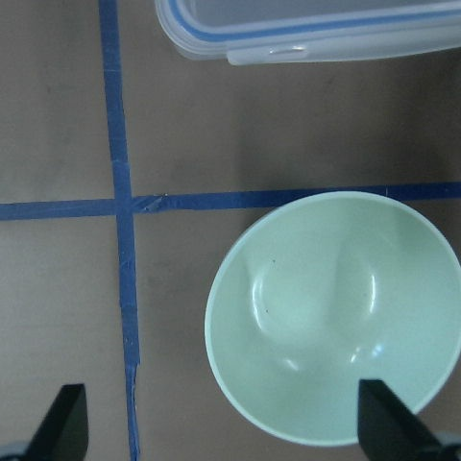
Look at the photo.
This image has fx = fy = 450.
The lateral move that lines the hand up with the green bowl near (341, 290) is 8.3 centimeters to the right.
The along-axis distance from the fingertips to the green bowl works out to 11.6 centimeters.
